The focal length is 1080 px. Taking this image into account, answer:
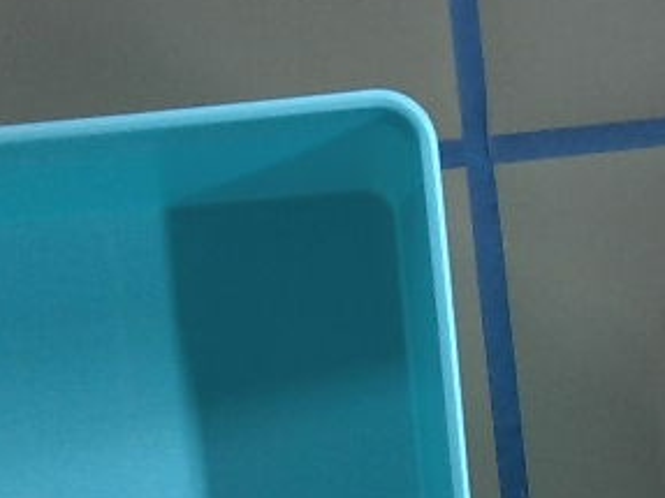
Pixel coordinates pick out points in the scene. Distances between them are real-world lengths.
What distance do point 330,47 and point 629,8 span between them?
104 mm

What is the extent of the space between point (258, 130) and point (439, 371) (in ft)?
0.255

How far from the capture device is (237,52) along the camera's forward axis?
0.378 m

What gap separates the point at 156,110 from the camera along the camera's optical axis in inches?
14.90

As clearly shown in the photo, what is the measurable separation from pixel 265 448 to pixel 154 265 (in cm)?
7.3

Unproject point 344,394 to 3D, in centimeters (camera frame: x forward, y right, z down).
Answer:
(36.7, 0.4, 5.0)

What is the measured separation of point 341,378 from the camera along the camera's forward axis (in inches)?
14.45

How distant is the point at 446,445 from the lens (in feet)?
0.909

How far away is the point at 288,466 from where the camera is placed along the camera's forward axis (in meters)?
0.366

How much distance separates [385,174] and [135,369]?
11.0 cm

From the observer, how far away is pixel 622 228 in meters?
0.367

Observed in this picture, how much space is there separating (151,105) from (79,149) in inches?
3.70

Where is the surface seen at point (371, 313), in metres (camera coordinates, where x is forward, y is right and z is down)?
(0.368, 0.014, 0.022)

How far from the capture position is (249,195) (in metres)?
0.365

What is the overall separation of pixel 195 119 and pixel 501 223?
13.7cm

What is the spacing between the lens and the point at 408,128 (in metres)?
0.277

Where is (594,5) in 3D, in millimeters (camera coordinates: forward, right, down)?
(372, 90, -84)

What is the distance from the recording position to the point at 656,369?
363 mm
